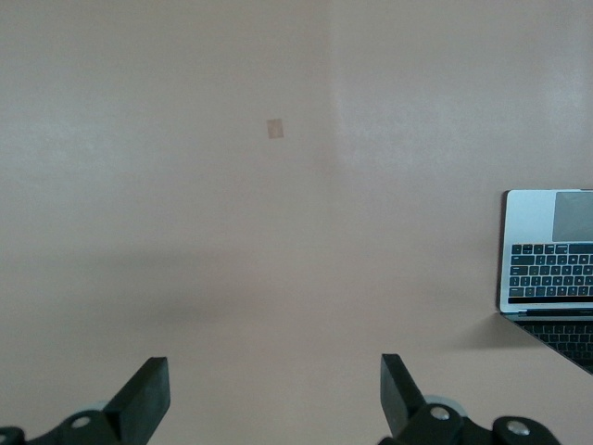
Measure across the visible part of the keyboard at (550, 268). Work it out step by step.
Physical span: about 9.0 cm
Edge pixels: (550, 244), (550, 296)
Span in the image = 296 - 244 = 52 px
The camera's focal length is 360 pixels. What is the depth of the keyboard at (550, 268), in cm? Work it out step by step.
Depth = focal length * physical span / span in the image = 360 * 9.0 / 52 = 62.3 cm
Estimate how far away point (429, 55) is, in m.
0.558
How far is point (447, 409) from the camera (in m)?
0.108
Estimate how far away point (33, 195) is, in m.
0.568
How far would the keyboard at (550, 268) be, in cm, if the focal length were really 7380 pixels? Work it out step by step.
Depth = focal length * physical span / span in the image = 7380 * 9.0 / 52 = 1277.3 cm
